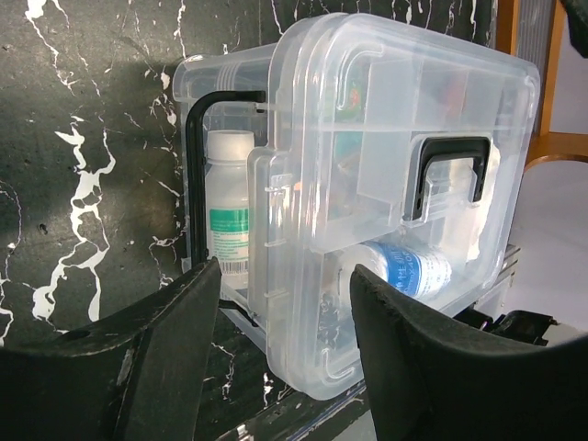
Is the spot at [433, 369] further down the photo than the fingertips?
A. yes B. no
A

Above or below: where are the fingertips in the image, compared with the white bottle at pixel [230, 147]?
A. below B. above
A

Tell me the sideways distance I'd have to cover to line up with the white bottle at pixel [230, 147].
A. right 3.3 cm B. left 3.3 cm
B

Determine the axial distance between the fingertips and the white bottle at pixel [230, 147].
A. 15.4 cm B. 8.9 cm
B

